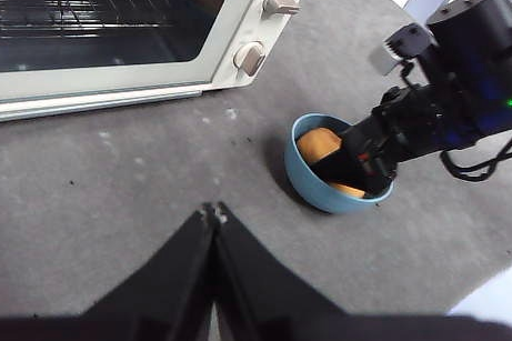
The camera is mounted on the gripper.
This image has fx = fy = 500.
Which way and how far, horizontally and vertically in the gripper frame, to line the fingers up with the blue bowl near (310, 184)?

The gripper should go 3.8 inches right and 6.7 inches down.

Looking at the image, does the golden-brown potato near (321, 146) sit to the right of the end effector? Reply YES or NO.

YES

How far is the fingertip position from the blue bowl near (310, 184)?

Close to 15.7 inches.

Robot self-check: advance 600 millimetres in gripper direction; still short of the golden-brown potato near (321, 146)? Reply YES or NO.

NO

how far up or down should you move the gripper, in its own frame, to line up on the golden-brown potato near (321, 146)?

The gripper should go 5.7 inches down.

